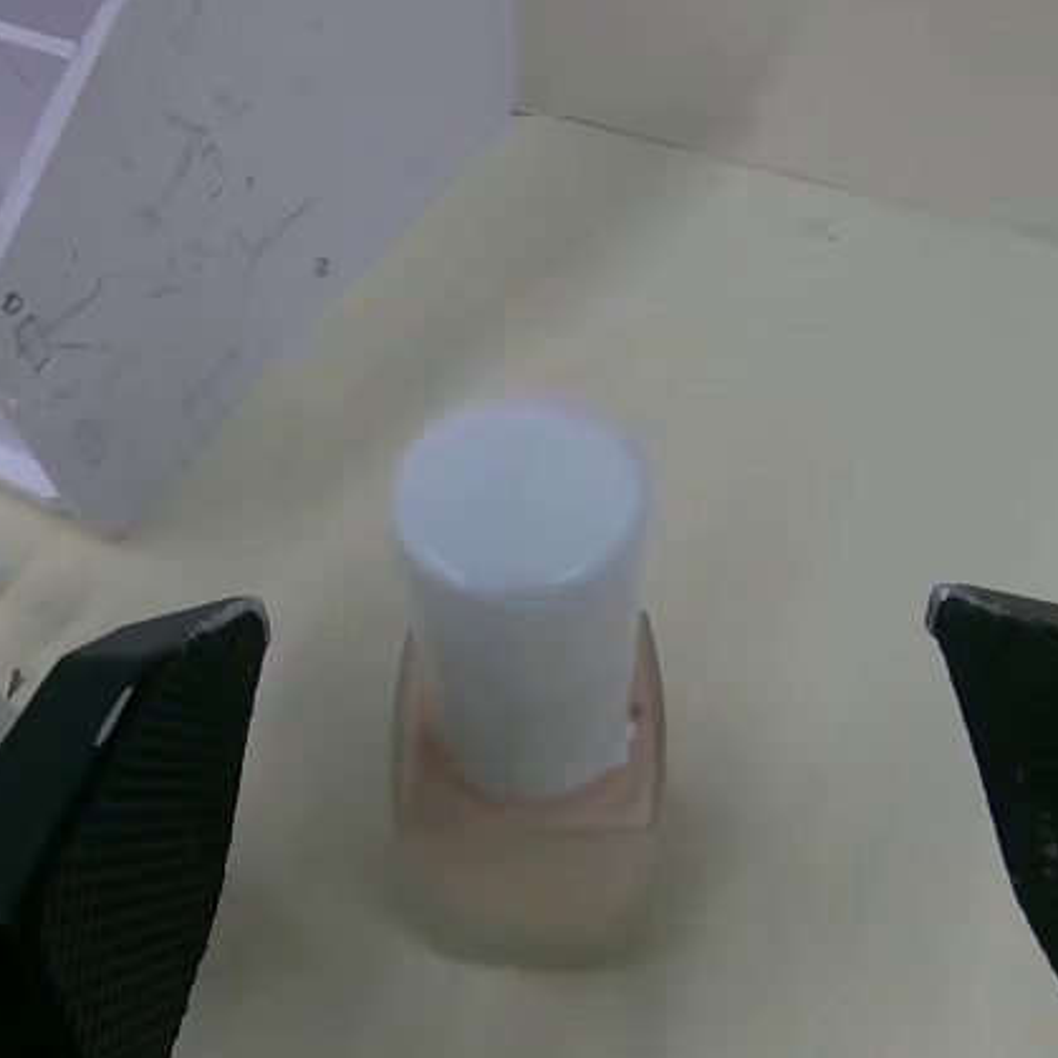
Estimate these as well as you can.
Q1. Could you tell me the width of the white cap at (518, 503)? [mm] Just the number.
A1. 21

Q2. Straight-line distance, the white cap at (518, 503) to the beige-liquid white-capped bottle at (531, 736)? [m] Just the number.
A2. 0.029

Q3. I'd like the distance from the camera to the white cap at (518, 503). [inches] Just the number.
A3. 3.5

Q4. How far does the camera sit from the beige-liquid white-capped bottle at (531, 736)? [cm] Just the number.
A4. 10.6

